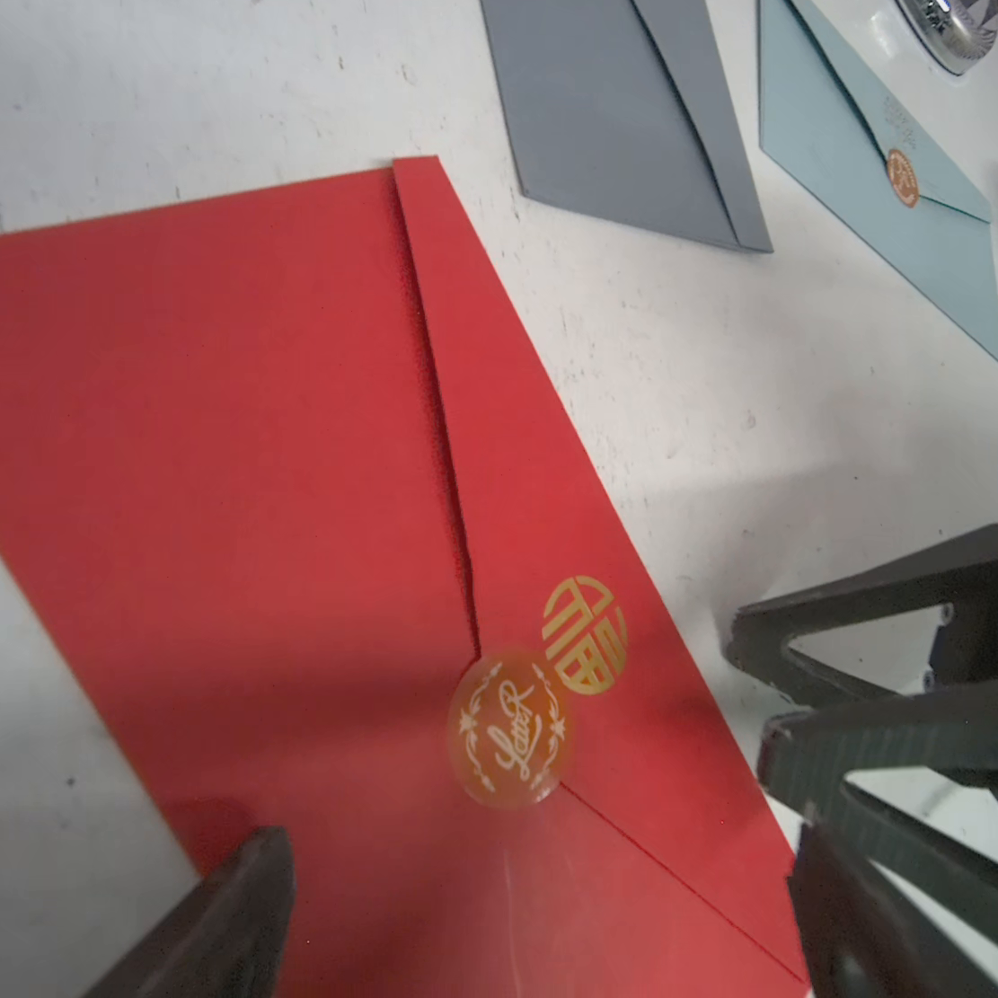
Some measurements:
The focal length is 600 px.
If a divider were set up midway between the light blue envelope and the round orange seal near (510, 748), which compartment would the round orange seal end up in, from the camera's view: right or left?
Left

To place a caption next to the light blue envelope inside the gap between the light blue envelope and the gripper, should it sit to the right or left of the light blue envelope?
Left

If you scatter-plot the objects' pixel coordinates on matplotlib's default y-up axes without inverting them, which of the round orange seal or the light blue envelope is plotted lower?
The light blue envelope

If rows were numbered upward starting from the bottom edge, which of the round orange seal or the light blue envelope would be in a lower-numbered row?
The round orange seal

A list sorted from nearest to farthest from the camera puts the round orange seal before the light blue envelope. Is that order wrong or correct?
Correct

